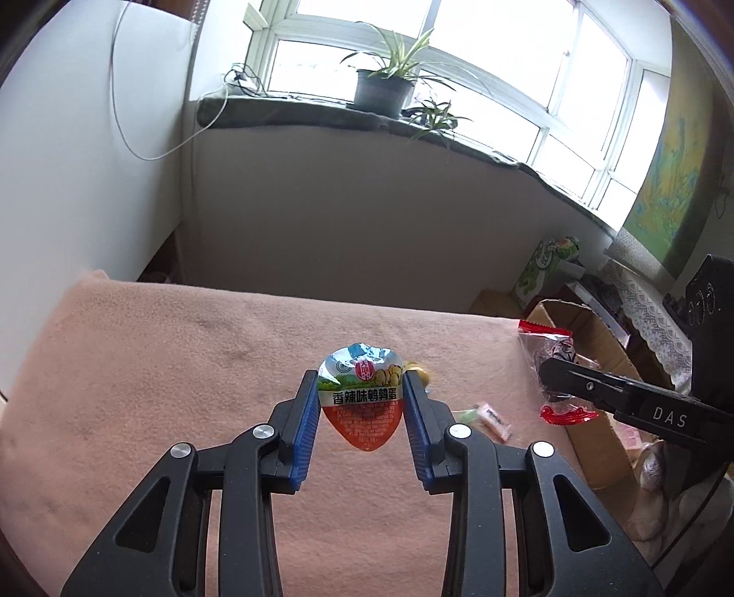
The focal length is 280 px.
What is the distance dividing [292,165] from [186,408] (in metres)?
0.565

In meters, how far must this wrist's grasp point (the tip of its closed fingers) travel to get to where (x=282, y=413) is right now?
0.049

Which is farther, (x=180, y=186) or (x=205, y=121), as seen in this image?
(x=180, y=186)

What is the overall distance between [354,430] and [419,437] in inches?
1.51

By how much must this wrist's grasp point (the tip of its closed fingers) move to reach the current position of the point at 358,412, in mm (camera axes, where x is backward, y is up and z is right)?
(18, -10, -1)

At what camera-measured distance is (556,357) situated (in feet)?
0.510

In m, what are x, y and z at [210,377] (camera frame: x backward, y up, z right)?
(-0.209, -0.061, -0.127)

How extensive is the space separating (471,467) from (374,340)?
0.753ft

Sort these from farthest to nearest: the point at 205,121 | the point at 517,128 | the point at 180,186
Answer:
the point at 517,128, the point at 180,186, the point at 205,121

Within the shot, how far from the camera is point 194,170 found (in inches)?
21.06

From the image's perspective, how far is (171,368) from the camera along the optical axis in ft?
0.662

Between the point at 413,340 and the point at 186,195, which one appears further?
the point at 186,195

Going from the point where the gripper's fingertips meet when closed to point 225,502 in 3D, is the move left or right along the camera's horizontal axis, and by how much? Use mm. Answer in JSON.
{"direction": "left", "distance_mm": 32}

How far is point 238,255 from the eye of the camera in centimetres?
71.0

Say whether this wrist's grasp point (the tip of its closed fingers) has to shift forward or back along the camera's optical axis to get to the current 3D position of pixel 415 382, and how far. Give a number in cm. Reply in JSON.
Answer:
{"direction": "back", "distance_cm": 2.1}

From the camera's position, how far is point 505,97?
3.516ft

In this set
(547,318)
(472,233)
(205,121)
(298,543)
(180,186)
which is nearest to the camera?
(298,543)

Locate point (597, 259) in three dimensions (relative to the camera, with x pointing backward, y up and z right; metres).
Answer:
(-0.918, 0.205, 1.051)

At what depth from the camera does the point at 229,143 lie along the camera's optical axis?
513 mm

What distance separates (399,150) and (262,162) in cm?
32.0

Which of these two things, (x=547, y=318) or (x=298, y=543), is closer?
(x=298, y=543)

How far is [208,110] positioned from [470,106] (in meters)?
1.315

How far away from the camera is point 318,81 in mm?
1012

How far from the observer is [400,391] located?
116mm

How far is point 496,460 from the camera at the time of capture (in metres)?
0.063

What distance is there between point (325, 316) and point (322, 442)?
13.7 cm

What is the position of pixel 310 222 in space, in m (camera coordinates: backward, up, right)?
(-0.683, 0.209, -0.129)
